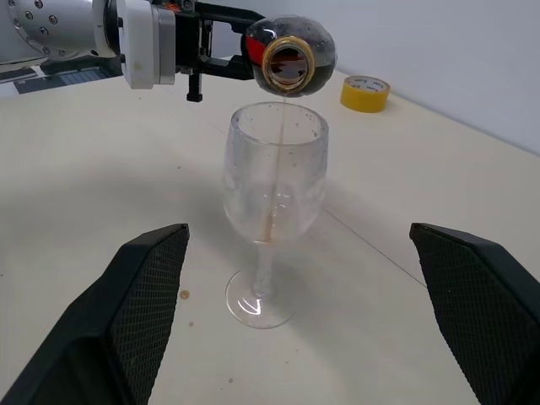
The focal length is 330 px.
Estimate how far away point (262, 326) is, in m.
0.281
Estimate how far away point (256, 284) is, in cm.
30.7
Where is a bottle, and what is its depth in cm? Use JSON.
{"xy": [310, 56], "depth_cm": 20.3}
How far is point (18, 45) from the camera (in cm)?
24.7
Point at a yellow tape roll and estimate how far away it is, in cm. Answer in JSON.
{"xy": [364, 94], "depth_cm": 62.7}
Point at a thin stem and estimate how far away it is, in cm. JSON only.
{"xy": [263, 288], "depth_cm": 30.6}
